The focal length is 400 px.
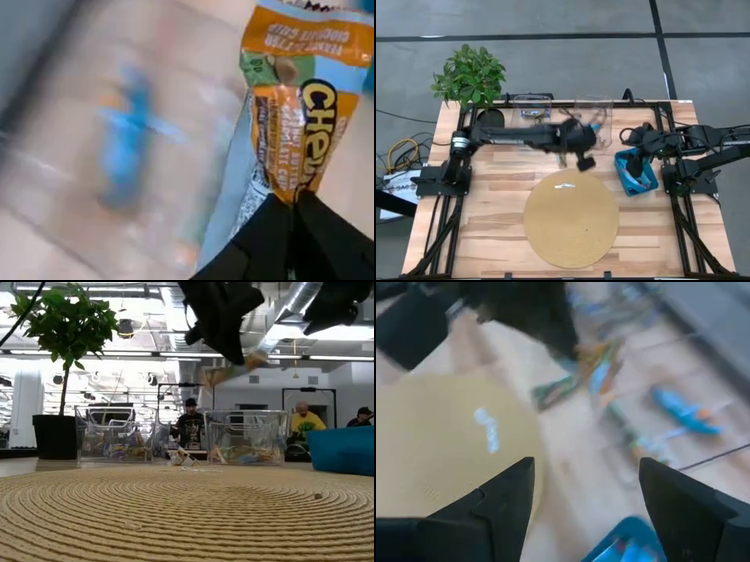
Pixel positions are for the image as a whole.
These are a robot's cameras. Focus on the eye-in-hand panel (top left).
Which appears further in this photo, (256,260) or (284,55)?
(284,55)

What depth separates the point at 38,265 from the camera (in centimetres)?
33.4

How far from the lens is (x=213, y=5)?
0.359 m

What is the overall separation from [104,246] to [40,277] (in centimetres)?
5.7

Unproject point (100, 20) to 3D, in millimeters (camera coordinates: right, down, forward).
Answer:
(-79, -114, 396)

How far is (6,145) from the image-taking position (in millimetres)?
382

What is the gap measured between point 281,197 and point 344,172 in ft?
0.651

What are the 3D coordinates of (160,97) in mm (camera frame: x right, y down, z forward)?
(-21, -36, 346)

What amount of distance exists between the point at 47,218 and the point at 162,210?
0.099 metres

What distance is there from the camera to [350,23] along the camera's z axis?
0.097 meters

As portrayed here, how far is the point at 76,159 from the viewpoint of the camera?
0.354 m

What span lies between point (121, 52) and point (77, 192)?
12.9cm

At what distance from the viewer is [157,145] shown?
1.090ft

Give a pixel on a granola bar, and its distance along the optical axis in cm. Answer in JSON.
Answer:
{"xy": [298, 103], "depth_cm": 9.4}

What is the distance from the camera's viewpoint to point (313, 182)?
0.318 feet

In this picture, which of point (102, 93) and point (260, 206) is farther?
point (102, 93)

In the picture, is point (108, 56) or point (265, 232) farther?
point (108, 56)

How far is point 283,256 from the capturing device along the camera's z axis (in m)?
0.068
